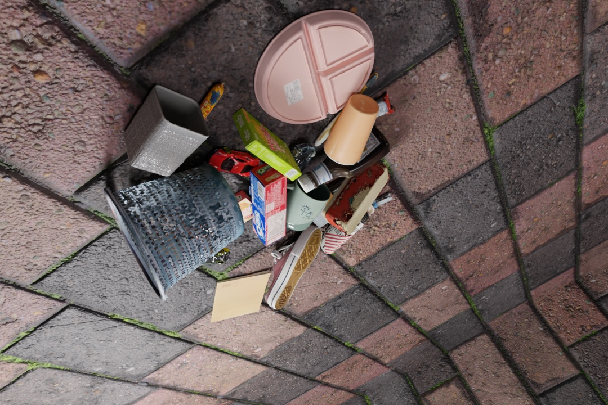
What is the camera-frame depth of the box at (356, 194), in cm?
113.7
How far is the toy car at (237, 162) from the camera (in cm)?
99.7
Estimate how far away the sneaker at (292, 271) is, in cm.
131.5
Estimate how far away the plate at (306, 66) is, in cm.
90.3
